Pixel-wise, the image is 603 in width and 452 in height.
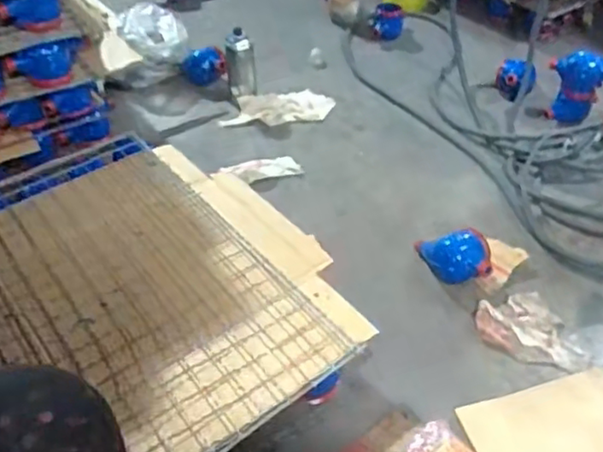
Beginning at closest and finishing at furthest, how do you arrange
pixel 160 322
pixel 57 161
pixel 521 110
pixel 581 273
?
pixel 160 322, pixel 581 273, pixel 57 161, pixel 521 110

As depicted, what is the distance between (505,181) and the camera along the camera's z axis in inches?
50.02

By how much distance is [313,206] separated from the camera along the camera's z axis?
1.196 metres

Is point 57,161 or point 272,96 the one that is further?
point 272,96

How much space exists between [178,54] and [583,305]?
3.456ft

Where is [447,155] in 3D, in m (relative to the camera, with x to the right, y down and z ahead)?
(0.323, -0.156, 1.339)

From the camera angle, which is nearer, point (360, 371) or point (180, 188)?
point (360, 371)

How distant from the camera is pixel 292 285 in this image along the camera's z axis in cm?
92.2

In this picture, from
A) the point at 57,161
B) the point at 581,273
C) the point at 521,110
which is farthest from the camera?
the point at 521,110

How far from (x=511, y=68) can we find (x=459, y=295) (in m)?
0.671

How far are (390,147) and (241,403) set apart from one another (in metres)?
0.741

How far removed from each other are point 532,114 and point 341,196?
0.592m

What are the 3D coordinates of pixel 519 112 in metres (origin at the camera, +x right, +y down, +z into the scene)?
(0.533, -0.277, 1.471)

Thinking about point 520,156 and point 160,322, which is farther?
point 520,156

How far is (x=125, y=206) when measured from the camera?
42.27 inches

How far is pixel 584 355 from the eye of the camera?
0.944 metres

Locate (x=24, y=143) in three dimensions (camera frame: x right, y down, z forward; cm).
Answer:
(-51.5, -15.6, 121.7)

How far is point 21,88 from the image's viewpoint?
1.132 m

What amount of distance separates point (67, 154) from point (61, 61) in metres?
0.181

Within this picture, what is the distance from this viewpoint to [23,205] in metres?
1.065

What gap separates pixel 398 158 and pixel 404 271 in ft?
0.926

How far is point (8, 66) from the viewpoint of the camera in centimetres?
110.1

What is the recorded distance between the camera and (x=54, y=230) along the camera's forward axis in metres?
1.026
